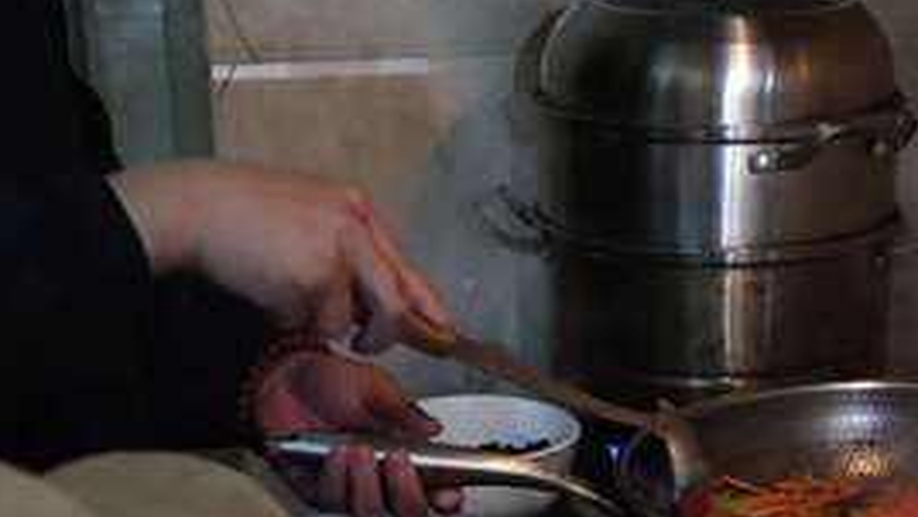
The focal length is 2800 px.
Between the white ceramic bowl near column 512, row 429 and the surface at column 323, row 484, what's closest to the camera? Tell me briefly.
The surface at column 323, row 484 is closer.

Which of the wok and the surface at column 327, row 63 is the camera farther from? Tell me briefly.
The surface at column 327, row 63 lies farther out.

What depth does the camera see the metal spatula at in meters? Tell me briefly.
I'd estimate 1.58 m.

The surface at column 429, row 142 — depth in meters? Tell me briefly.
Looks like 1.94 m.

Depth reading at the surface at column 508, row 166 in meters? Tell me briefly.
Roughly 1.96 m from the viewpoint.

